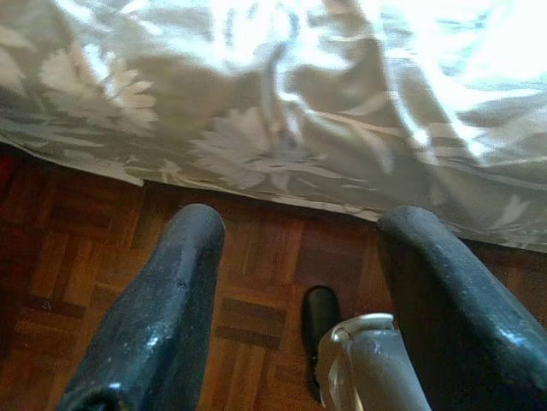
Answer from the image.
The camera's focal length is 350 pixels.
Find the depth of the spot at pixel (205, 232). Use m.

Around 0.08 metres.

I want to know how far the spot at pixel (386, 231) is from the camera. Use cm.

That's 10 centimetres.

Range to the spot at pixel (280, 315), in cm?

Approximately 66 centimetres.

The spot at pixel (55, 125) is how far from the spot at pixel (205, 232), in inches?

Approximately 14 inches.

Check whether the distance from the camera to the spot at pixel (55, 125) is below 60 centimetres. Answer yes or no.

Yes.

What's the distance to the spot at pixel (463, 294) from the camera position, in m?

The camera is 0.06 metres from the spot at pixel (463, 294).

